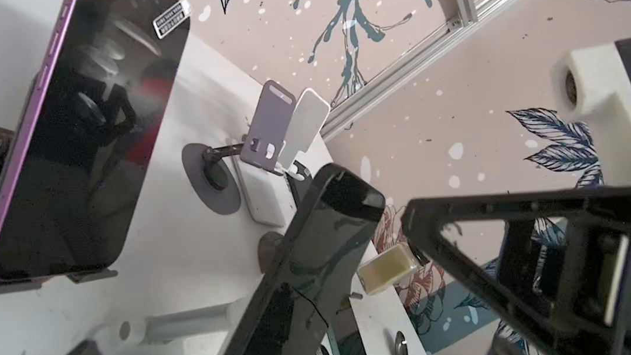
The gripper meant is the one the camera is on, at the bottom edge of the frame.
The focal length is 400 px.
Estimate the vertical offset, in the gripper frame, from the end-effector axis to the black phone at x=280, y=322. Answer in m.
down by 0.065

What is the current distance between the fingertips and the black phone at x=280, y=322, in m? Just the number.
0.089

